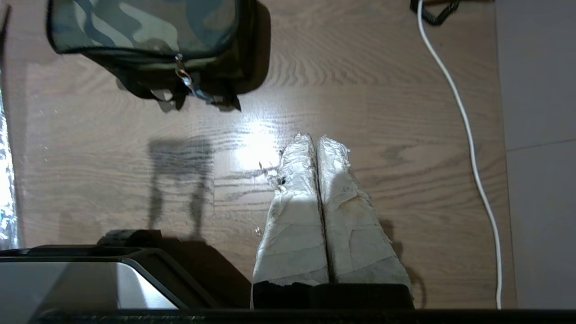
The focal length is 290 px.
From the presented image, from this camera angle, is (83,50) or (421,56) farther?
(421,56)

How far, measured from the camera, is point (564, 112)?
0.452m

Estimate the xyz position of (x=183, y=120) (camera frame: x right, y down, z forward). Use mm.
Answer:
(-226, -92, 619)

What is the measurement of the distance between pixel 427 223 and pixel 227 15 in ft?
1.733

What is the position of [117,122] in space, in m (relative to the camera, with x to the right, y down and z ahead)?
(-0.374, -0.090, 0.626)

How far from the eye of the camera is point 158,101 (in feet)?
2.046

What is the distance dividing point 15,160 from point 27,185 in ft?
0.203

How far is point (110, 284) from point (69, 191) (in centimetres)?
38.6

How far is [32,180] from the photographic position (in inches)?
24.69

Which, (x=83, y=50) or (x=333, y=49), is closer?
(x=83, y=50)

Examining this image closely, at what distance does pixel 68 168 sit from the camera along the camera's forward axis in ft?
2.050

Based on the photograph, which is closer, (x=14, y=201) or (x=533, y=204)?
(x=533, y=204)

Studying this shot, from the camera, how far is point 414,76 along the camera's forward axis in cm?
59.7

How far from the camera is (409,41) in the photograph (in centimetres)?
60.3

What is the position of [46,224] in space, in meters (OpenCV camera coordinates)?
(-0.523, 0.131, 0.619)

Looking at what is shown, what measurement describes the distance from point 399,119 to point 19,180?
0.825 metres

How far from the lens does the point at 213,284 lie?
0.592 metres

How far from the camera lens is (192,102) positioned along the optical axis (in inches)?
24.42

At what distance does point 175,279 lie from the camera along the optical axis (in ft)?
1.273

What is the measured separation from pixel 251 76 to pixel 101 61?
0.271 metres

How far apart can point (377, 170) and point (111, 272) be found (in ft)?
1.562
